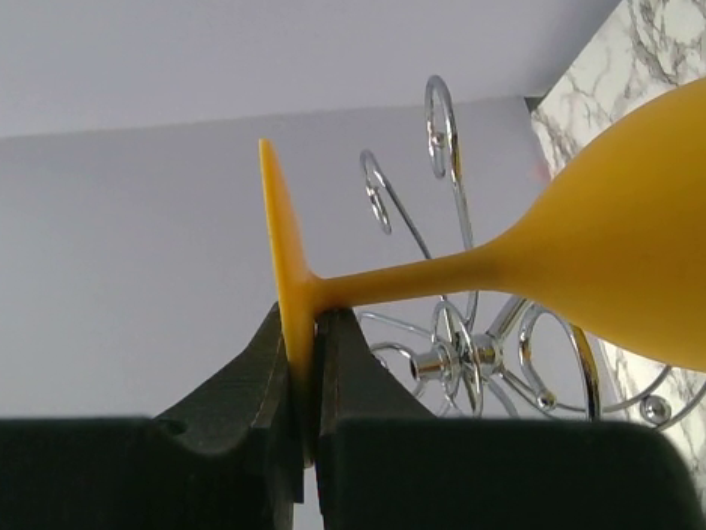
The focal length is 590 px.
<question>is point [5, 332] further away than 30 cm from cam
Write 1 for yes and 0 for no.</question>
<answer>1</answer>
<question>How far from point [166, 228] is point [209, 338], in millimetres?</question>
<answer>143 mm.</answer>
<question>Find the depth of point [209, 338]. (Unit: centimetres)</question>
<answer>66.2 cm.</answer>
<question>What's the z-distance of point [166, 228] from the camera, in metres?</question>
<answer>0.693 m.</answer>
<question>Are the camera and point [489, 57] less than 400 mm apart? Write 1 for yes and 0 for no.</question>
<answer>0</answer>
